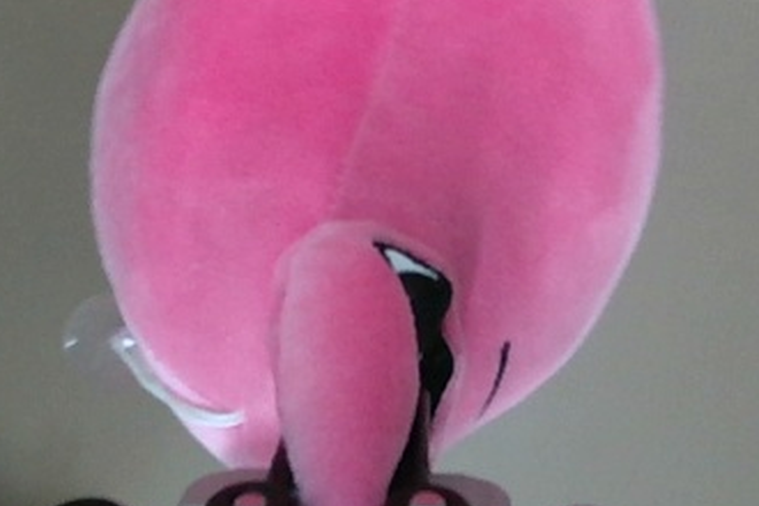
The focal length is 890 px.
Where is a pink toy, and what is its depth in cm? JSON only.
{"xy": [380, 83], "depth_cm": 17.7}
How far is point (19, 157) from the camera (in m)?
0.440
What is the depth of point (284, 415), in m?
0.135
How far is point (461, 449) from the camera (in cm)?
48.0
